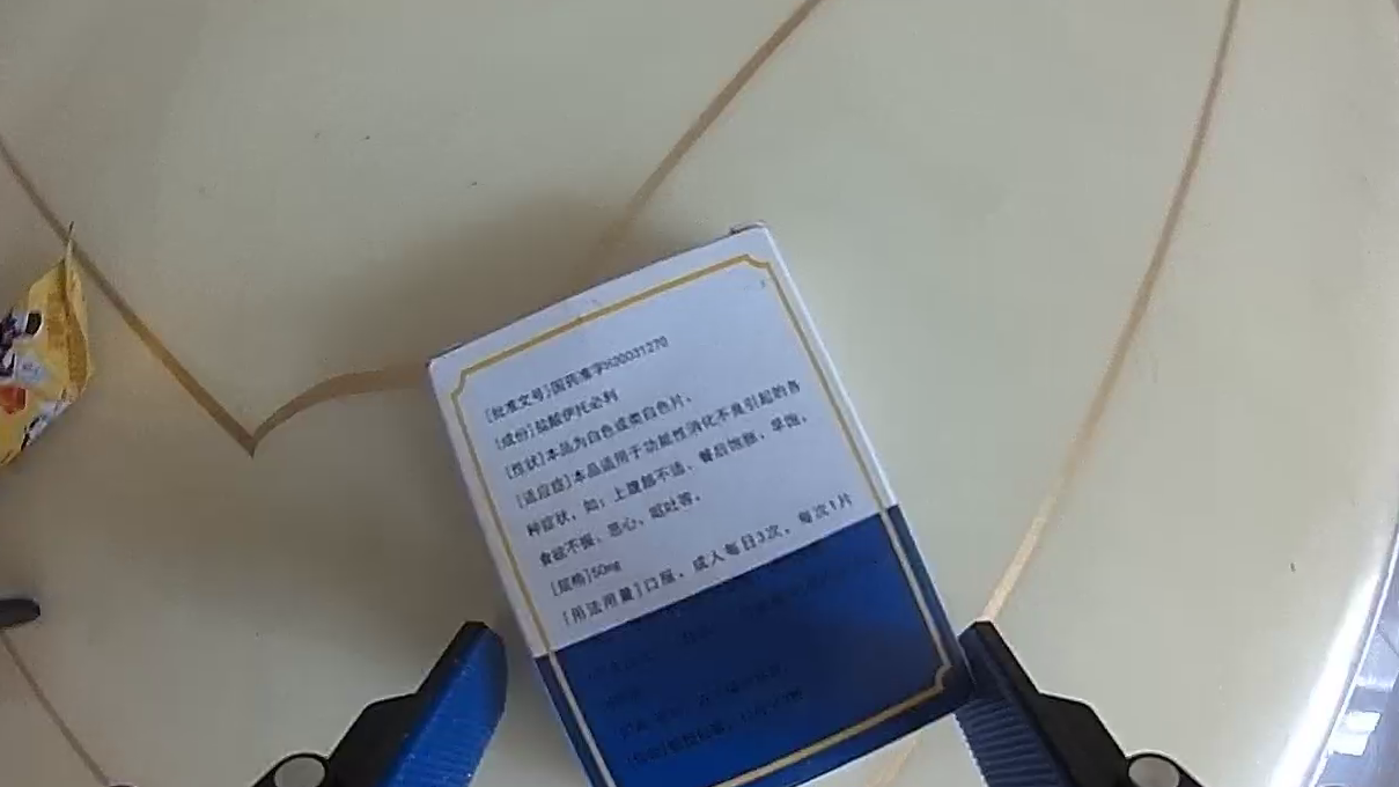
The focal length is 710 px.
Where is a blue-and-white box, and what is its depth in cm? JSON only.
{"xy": [713, 576], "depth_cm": 9.7}
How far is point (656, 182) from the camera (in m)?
0.13
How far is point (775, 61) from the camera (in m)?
0.13
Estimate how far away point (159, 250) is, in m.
0.12
